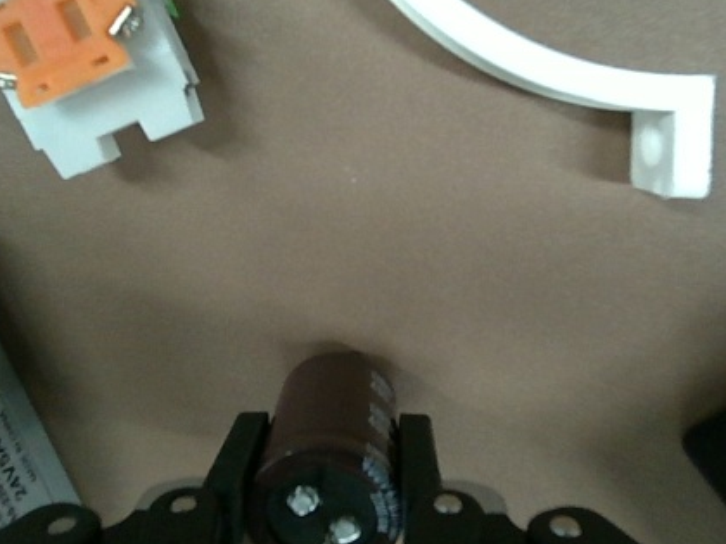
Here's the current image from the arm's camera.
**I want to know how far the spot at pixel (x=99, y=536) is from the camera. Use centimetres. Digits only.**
11.5

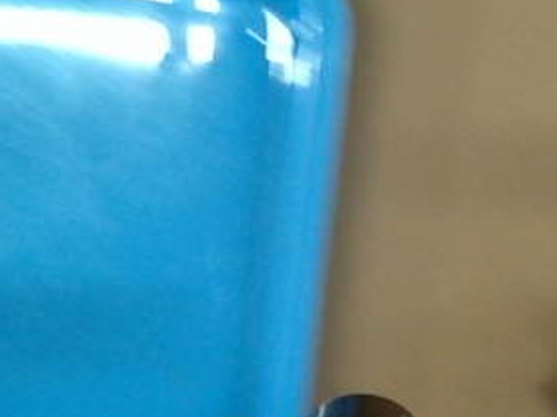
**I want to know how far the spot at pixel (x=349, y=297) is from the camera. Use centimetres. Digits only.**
32.8

